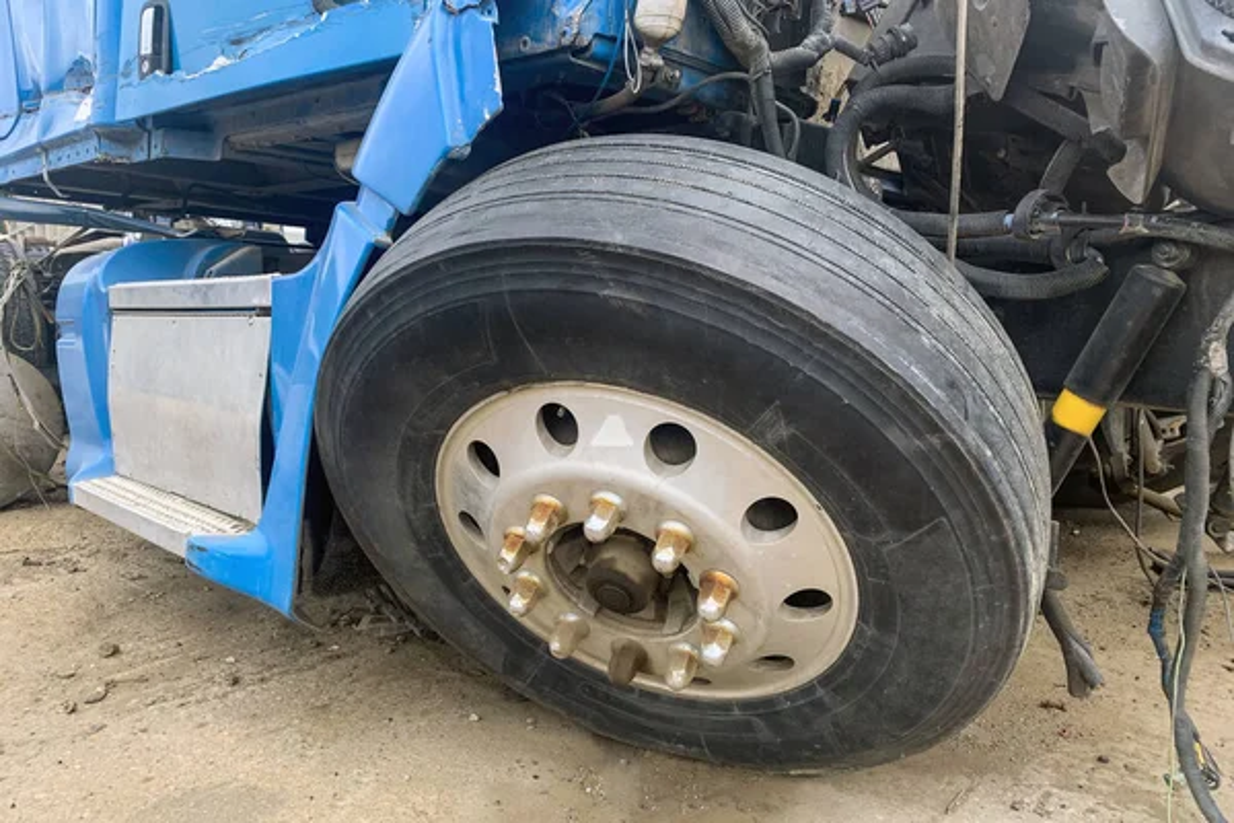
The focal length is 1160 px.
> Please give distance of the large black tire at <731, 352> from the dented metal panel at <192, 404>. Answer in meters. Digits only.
1.17
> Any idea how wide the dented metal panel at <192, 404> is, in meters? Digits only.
0.38
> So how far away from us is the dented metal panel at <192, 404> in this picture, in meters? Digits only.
2.12
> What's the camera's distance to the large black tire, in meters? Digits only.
1.38
